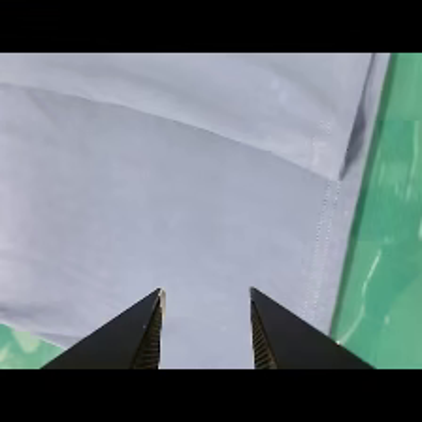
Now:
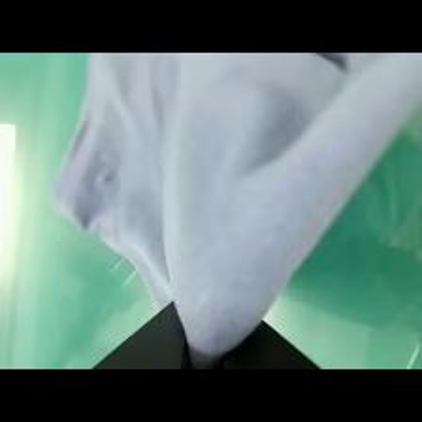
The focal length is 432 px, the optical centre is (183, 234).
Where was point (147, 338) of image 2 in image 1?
on the gripper
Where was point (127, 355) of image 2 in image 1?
on the gripper
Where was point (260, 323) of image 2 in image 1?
on the gripper
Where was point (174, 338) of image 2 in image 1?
on the gripper
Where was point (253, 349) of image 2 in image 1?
on the gripper
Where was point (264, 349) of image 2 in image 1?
on the gripper
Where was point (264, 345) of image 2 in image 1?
on the gripper
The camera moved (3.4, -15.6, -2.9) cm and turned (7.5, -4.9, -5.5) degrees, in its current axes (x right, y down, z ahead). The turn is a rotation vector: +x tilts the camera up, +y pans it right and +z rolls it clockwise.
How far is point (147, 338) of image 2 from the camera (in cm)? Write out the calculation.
In image 1: it moves with the camera, so can't triangulate
Depth by eye ≈ 12.2 cm
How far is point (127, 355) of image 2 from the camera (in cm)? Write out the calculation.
In image 1: it moves with the camera, so can't triangulate
Depth by eye ≈ 11.2 cm
